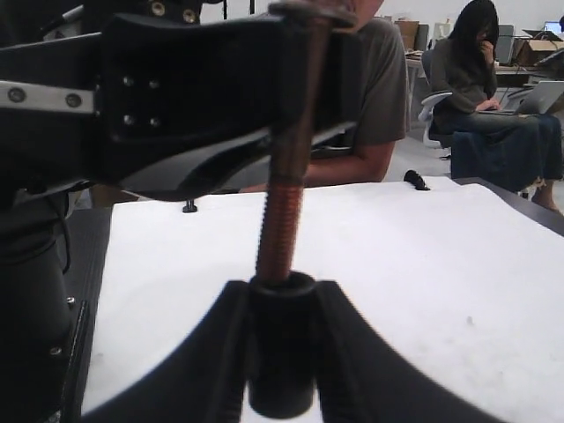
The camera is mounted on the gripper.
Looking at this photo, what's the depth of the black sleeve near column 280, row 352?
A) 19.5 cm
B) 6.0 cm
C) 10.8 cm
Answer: C
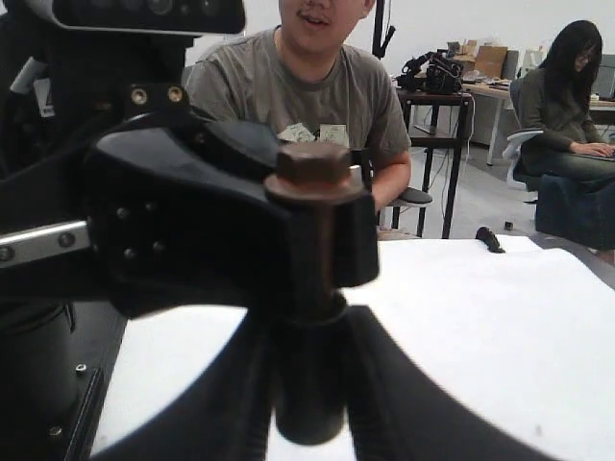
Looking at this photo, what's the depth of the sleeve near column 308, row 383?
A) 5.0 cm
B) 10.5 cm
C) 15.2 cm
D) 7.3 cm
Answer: B
